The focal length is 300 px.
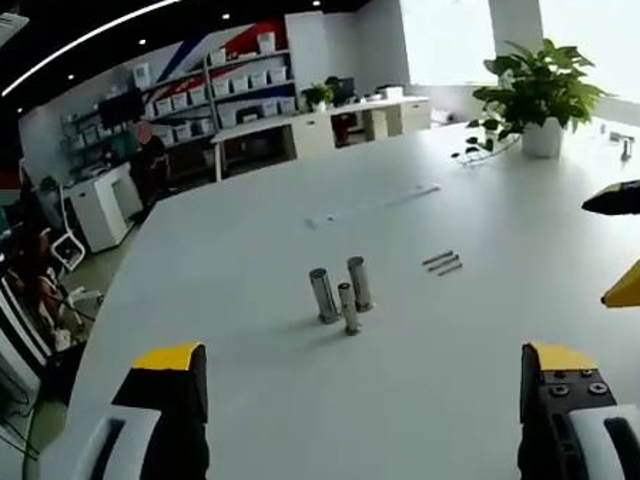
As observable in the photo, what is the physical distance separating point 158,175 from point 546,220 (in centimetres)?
436.4

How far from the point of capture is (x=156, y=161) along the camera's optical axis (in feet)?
12.101

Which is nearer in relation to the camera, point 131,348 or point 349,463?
point 349,463

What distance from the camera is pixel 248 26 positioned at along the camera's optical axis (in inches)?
176.46

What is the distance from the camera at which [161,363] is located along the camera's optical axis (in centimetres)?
8.8

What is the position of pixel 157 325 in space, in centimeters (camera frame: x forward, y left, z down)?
(38.9, 24.2, 12.8)

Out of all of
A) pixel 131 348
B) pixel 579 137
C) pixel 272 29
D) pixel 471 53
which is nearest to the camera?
pixel 131 348

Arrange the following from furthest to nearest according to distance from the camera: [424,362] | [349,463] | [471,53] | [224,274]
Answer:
1. [471,53]
2. [224,274]
3. [424,362]
4. [349,463]

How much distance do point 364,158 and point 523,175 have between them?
0.510 metres

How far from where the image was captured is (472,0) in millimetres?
2266

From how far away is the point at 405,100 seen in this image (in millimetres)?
3190

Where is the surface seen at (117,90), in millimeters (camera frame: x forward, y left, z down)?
(4111, 3818, -2574)

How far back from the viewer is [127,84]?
13.805 ft

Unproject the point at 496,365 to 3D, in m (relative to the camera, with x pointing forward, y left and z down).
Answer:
(0.233, -0.162, 0.123)

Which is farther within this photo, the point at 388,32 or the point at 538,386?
the point at 388,32

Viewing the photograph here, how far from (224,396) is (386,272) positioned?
0.262 m

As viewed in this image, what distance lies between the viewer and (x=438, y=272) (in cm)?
38.0

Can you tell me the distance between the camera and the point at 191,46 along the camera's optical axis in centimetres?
438.5

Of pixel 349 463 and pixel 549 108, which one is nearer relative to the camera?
pixel 349 463

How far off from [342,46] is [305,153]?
3472 mm

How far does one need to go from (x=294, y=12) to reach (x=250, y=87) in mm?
1749

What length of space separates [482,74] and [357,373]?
3575mm

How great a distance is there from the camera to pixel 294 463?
198 millimetres
